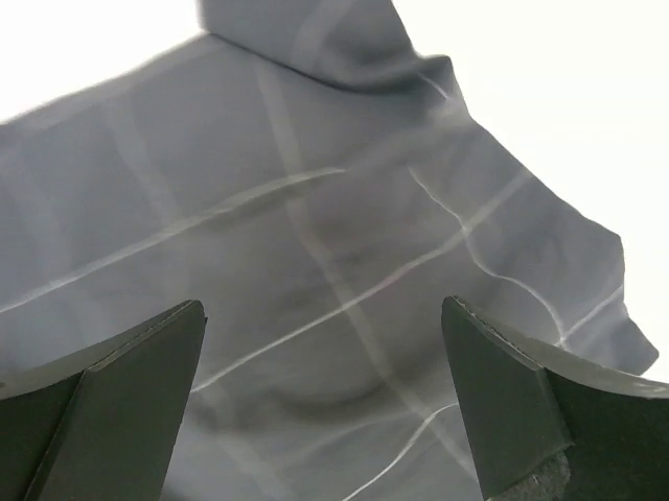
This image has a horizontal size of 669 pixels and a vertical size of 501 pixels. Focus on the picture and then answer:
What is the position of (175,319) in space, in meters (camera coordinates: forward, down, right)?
(0.122, 0.020, -0.049)

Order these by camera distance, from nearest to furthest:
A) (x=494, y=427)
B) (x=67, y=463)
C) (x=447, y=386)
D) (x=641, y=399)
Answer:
(x=641, y=399) → (x=67, y=463) → (x=494, y=427) → (x=447, y=386)

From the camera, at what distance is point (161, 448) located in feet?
0.37

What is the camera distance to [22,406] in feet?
0.21

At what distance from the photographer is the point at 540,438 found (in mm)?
78

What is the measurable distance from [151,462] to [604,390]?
0.10 metres

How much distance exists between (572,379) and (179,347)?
10.5 cm

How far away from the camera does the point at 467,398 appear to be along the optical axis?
0.402 feet

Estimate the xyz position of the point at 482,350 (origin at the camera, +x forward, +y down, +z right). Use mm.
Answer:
(108, 26, 37)

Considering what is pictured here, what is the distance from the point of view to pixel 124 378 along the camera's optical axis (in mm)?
93

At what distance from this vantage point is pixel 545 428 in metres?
0.08

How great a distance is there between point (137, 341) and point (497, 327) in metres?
0.09

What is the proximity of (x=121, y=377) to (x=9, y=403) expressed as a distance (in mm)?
30

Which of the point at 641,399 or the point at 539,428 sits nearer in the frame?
the point at 641,399

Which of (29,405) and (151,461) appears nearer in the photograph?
(29,405)

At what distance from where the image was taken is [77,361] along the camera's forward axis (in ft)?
0.30

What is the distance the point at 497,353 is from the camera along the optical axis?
9.8 cm
